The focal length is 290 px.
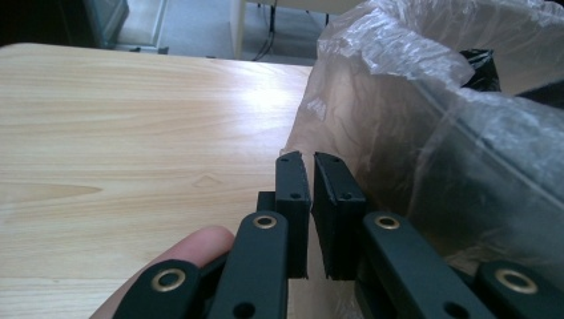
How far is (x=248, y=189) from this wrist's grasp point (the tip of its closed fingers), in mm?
123

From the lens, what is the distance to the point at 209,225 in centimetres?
20.3

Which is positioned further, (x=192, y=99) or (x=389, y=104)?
(x=192, y=99)

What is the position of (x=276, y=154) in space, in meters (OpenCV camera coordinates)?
(-0.006, -0.004, 0.262)

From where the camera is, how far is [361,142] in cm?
12.9

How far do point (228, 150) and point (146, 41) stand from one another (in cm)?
155.5

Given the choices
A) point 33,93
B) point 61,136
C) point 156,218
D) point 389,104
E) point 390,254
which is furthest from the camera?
point 33,93

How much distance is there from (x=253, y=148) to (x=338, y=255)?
189 millimetres

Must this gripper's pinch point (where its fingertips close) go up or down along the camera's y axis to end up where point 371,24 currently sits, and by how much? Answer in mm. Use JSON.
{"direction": "up", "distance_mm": 72}

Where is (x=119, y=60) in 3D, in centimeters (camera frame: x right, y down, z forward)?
(-17.7, -10.8, 31.1)

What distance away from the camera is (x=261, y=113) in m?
0.298

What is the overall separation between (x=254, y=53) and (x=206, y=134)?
155.2cm

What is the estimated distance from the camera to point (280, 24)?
205.8cm

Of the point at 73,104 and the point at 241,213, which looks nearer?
the point at 241,213

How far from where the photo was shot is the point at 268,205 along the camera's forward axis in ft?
0.289

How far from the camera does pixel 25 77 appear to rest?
0.265m

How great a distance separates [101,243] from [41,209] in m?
0.049

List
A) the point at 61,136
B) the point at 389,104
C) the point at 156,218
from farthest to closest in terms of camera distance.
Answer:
the point at 61,136
the point at 156,218
the point at 389,104

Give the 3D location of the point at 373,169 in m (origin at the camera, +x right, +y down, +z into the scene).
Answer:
(0.039, 0.004, 0.123)

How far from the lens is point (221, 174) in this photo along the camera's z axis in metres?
0.235

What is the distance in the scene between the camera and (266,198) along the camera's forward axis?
0.091 meters

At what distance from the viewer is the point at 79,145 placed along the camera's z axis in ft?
0.743

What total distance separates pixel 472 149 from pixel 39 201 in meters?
0.242

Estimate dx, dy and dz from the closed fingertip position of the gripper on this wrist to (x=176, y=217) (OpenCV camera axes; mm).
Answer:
(-84, 33, 88)

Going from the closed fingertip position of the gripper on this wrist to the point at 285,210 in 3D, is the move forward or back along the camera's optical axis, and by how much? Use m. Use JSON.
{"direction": "back", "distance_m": 0.035}

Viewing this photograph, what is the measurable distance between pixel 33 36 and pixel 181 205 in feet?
3.773

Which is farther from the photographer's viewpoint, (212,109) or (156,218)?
(212,109)
